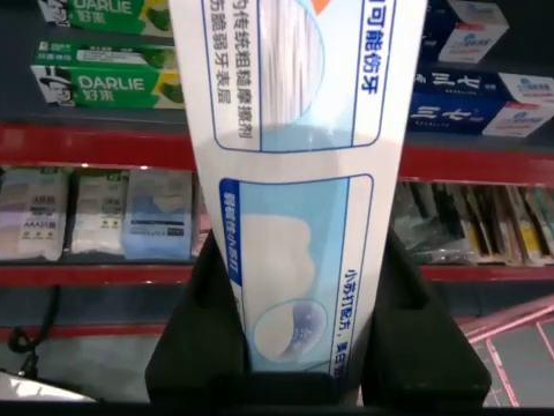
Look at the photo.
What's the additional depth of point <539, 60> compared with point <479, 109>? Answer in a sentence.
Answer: It's 13.9 centimeters deeper.
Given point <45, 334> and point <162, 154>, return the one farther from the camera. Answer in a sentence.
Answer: Point <45, 334> is the more distant one.
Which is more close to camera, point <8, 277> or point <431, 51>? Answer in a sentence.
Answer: Point <431, 51> is nearer the lens.
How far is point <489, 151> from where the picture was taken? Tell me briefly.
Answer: Estimated at 42.6 centimeters.
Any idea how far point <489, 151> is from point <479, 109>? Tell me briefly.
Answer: Looks like 6.3 centimeters.
